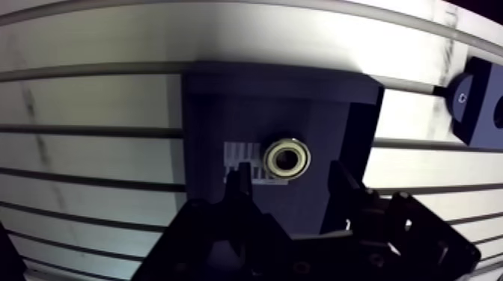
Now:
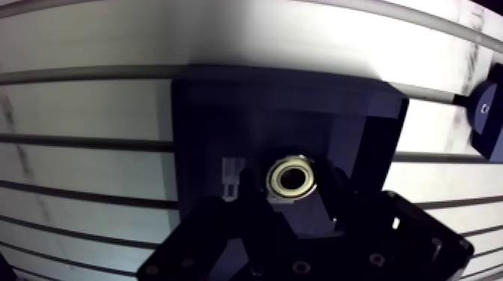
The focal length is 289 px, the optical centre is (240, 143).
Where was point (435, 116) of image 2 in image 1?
[415, 106]
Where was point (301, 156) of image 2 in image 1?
[293, 139]
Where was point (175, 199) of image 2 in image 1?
[183, 182]
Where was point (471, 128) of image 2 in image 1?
[451, 116]
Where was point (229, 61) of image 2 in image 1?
[230, 58]
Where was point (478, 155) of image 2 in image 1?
[459, 142]
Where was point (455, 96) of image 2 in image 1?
[434, 87]
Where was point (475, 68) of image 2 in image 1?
[451, 61]
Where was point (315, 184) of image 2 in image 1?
[307, 165]
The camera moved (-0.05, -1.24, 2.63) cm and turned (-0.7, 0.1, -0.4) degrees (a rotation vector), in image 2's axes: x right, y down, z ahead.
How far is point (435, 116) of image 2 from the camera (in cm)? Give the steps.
Same point in image 1: (415, 106)
Lens distortion: too large to triangulate
Depth by eye ≈ 17.3 cm
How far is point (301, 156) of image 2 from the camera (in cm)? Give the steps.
Same point in image 1: (293, 139)
Lens distortion: small
Corrected for the turn = (293, 139) rotated by (0.7, -0.1, 0.4) degrees = (293, 136)
Shift in y = 136 − 156 = -20 px
Pixels from centre = 136 − 143 = -7 px
Depth = (focal length × move down − pixels from centre × move ahead) ÷ shift = (289 × (-1.24) − (-7) × 2.63) ÷ (-20) = (-358.36 − (-18.41)) ÷ (-20) = -339.95 ÷ (-20) = 17.0 cm
